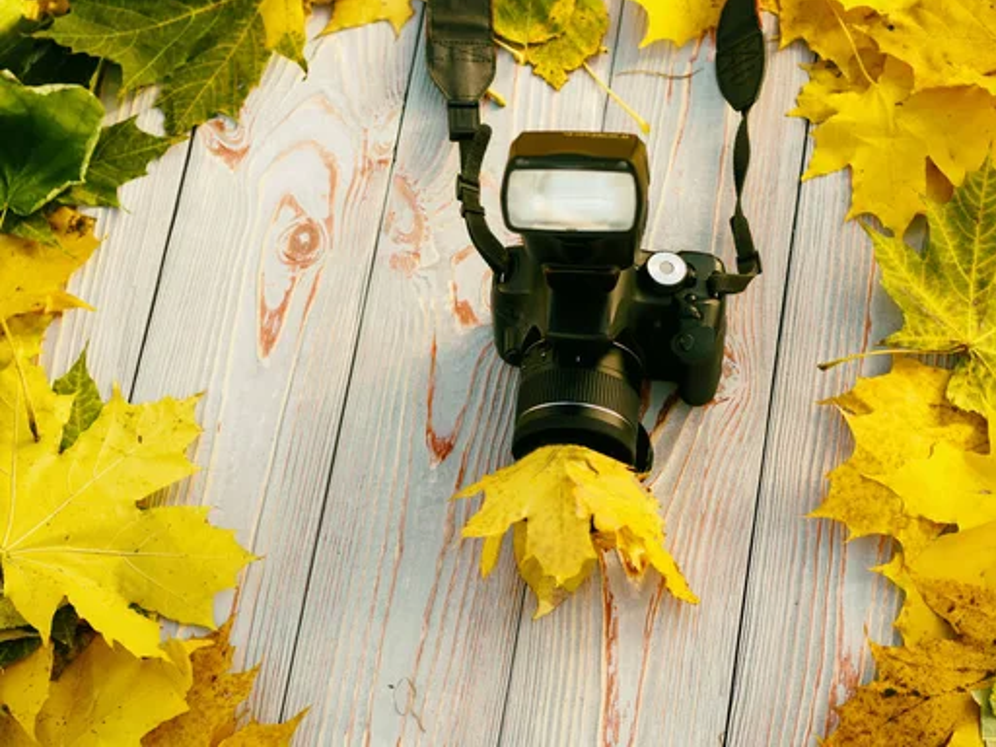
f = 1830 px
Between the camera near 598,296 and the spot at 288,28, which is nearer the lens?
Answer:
the camera near 598,296
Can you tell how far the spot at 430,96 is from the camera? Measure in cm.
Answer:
121.9 centimeters
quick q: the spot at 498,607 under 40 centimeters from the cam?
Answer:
no
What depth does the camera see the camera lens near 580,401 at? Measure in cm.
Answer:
104.5 centimeters
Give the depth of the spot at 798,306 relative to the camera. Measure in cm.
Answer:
116.0 centimeters
